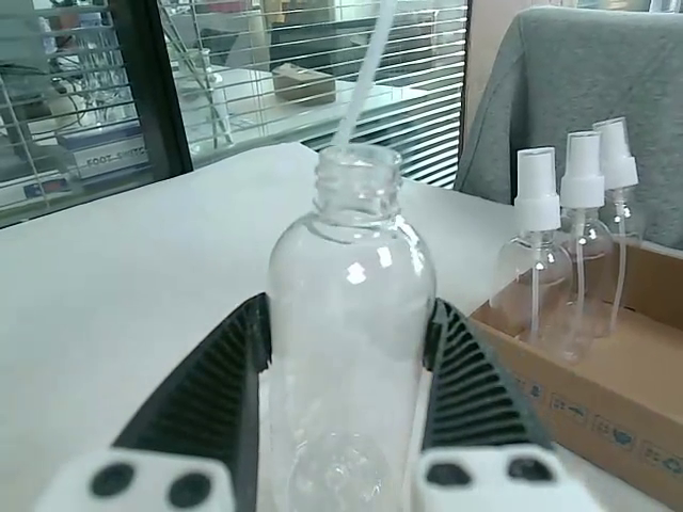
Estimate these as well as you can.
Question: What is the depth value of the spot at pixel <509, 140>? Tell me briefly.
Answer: Approximately 57.3 centimetres.

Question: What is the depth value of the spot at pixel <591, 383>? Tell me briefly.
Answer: Approximately 24.2 centimetres.

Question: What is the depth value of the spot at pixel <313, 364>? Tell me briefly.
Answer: Approximately 12.5 centimetres.

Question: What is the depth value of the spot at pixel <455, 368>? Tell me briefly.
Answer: Approximately 10.5 centimetres.

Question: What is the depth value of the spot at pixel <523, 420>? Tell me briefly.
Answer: Approximately 8.8 centimetres.

